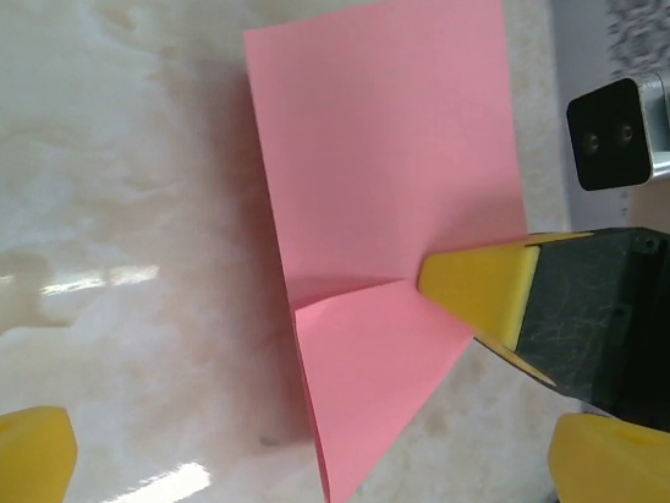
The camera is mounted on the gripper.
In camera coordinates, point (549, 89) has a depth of 0.562 meters.
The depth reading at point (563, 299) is 0.153 meters.
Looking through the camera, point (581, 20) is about 0.614 meters away.
